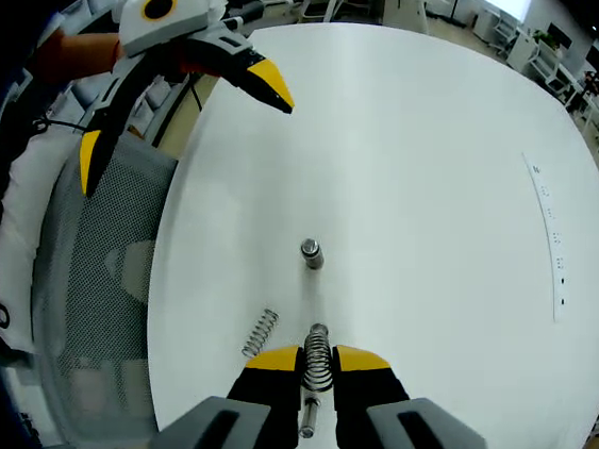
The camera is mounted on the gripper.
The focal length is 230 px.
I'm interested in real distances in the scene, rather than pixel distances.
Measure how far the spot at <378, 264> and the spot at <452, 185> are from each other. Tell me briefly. About 14.6 centimetres.
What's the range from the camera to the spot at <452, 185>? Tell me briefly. About 23.1 centimetres from the camera.
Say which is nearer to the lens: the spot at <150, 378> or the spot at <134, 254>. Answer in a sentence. The spot at <150, 378> is nearer the lens.
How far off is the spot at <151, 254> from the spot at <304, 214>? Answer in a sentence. They're about 23.4 centimetres apart.
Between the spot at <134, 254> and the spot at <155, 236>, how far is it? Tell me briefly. About 4.4 centimetres apart.
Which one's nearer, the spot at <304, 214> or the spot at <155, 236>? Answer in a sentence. The spot at <304, 214> is closer to the camera.
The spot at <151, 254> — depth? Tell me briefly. 27.7 centimetres or so.
